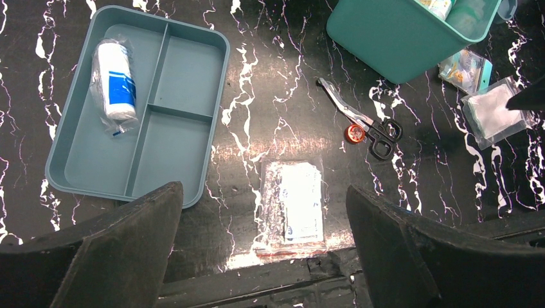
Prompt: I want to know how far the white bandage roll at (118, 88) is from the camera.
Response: 29.8 cm

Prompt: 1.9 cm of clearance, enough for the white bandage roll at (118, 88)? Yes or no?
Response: no

